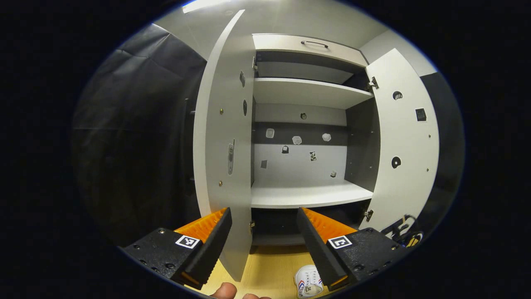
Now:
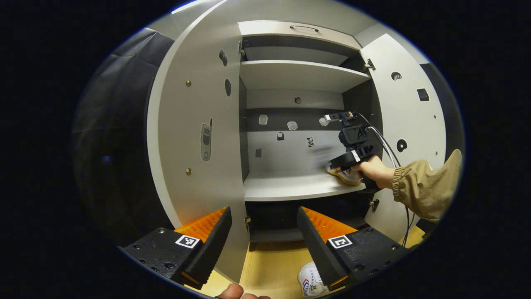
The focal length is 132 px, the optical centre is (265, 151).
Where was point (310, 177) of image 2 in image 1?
[311, 188]
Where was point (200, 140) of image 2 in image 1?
[227, 158]
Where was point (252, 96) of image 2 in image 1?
[260, 109]
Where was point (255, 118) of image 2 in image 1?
[263, 131]
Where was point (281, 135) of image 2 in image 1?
[286, 148]
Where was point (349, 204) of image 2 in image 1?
[346, 213]
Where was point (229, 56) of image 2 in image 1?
[246, 75]
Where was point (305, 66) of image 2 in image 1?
[313, 86]
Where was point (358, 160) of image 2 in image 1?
moved
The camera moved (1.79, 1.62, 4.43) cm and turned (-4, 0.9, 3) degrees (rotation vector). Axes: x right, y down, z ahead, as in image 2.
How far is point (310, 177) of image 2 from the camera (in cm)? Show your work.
Match in image 1: (311, 188)
Lens distortion: too large to triangulate
Depth ≈ 49.5 cm
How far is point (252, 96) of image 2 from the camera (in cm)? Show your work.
Match in image 1: (260, 109)
Lens distortion: too large to triangulate
Depth ≈ 55.2 cm
